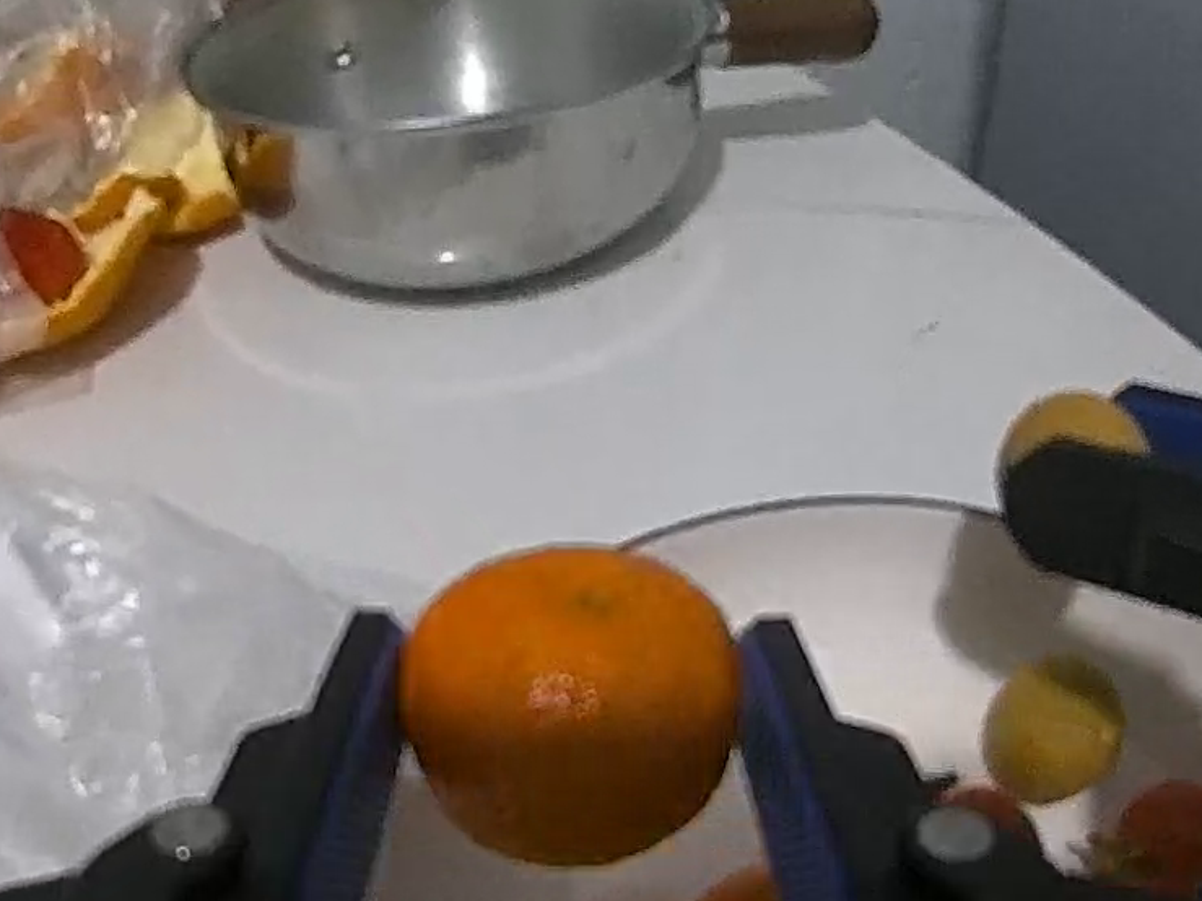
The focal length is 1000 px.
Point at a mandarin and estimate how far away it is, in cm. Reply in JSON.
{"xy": [568, 726], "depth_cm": 10.0}
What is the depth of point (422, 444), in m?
0.247
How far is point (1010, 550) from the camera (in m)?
0.175
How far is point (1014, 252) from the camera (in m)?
0.305
